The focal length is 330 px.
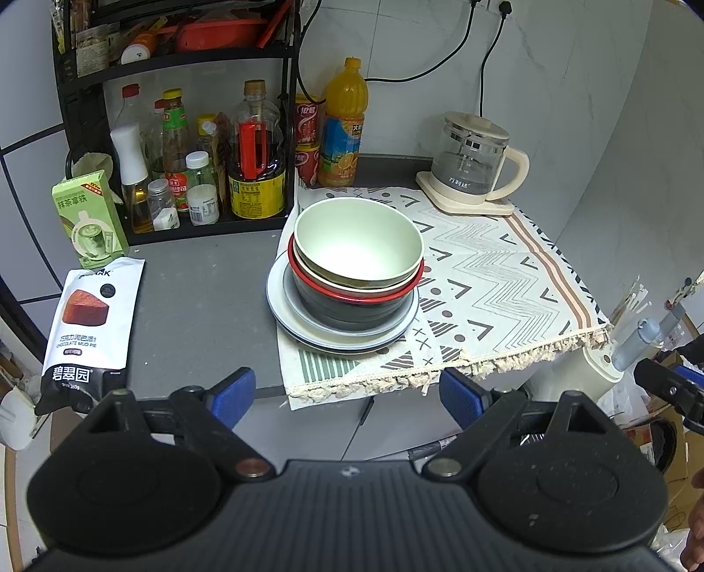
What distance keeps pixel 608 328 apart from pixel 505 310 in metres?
0.291

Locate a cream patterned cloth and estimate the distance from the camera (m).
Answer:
(496, 282), 0.557 m

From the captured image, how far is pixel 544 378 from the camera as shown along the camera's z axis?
3.125ft

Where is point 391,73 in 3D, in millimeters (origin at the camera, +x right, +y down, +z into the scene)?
(94, -481, 594)

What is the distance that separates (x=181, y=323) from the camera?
0.422 meters

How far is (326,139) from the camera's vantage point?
0.615m

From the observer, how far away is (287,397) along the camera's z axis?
0.401 metres

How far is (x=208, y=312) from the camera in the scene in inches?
17.31

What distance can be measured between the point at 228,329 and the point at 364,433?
400mm

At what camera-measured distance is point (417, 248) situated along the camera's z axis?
0.389m

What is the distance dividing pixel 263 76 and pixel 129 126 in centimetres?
28.2

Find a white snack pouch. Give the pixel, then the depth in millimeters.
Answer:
(93, 326), 349 millimeters

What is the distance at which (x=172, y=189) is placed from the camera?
0.512m

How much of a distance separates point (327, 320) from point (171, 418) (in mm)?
301

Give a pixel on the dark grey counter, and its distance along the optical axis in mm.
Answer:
(194,304), 447 mm

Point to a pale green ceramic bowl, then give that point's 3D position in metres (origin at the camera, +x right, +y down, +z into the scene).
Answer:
(357, 244), at (0.011, -0.067, 0.442)

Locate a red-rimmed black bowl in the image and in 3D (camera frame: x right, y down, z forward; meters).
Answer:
(352, 304), at (0.004, 0.011, 0.353)

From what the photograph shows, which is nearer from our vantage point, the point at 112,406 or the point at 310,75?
the point at 112,406

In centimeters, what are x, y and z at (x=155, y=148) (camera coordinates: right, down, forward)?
(-36.7, -27.7, 49.8)

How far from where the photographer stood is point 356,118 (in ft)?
1.897

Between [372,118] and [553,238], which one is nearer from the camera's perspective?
[372,118]

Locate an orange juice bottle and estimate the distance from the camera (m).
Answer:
(343,126), 0.582 m
